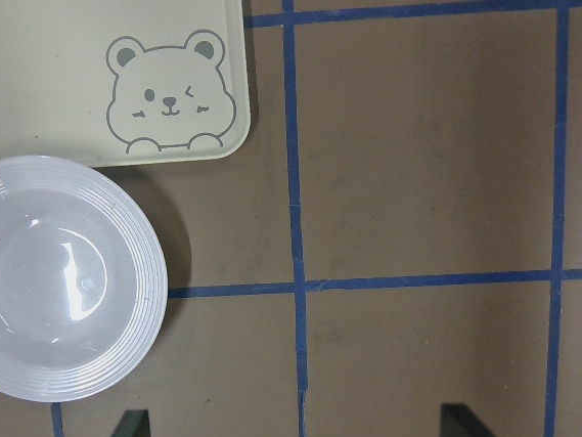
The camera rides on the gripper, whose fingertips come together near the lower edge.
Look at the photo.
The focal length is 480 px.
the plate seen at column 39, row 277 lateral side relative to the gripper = Left.
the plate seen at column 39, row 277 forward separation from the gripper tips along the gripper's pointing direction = 0.287 m.
